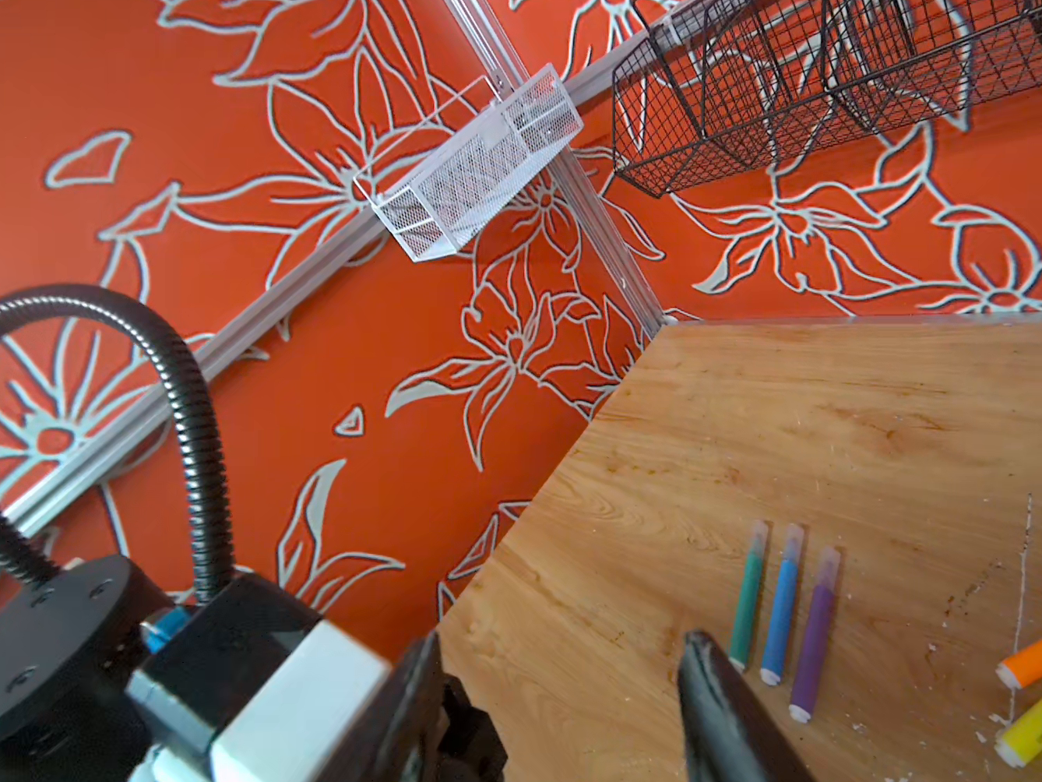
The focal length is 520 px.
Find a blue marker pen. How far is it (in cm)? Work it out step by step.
Location: (778, 637)
Opposite edges: (769, 685), (799, 526)
Apparent span = sqrt((799 - 769)^2 + (685 - 526)^2) = 162 px
Actual span: about 13.4 cm
Distance from the camera = focal length * actual span / apparent span = 520 * 13.4 / 162 = 43.0 cm
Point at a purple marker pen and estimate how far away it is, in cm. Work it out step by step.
Location: (820, 618)
Opposite edges: (798, 721), (835, 548)
Apparent span = sqrt((835 - 798)^2 + (721 - 548)^2) = 177 px
Actual span: about 13.4 cm
Distance from the camera = focal length * actual span / apparent span = 520 * 13.4 / 177 = 39.4 cm
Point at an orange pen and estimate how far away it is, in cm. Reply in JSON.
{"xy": [1038, 660], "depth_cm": 33.0}
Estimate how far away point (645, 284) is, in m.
0.92
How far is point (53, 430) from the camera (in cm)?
51.9
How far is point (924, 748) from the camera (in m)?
0.34
